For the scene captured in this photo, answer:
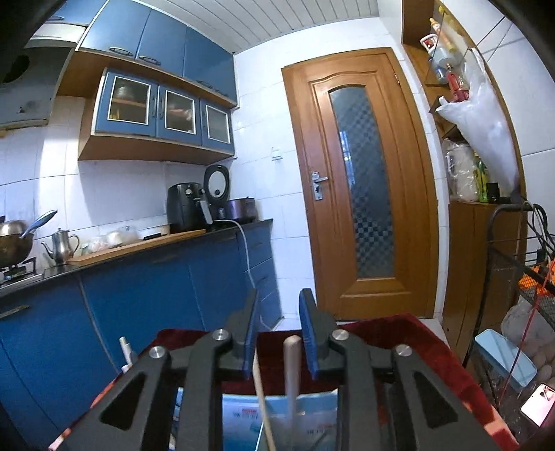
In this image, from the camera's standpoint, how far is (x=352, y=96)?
1.096 metres

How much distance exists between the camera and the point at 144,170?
3.637 ft

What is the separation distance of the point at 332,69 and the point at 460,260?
1.427m

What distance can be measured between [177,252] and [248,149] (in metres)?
1.026

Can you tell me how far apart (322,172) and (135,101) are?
118.8 cm

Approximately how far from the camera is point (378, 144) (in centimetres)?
111.0

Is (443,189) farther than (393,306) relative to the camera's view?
No

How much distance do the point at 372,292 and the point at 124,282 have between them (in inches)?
53.73

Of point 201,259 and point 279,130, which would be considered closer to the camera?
point 201,259

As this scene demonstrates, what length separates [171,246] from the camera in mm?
764

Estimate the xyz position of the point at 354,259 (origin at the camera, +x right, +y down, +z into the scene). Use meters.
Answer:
(0.489, 0.118, 1.303)

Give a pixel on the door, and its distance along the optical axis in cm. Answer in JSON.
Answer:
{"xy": [360, 180], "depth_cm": 120.2}

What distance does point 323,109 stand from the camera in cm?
118.6

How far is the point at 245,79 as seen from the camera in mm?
1372

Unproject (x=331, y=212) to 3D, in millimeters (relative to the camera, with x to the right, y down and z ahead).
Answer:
(337, -177, 1308)

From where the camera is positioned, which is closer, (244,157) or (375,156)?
(375,156)

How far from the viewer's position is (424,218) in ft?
3.529

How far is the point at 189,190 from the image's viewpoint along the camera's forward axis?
3.577 ft
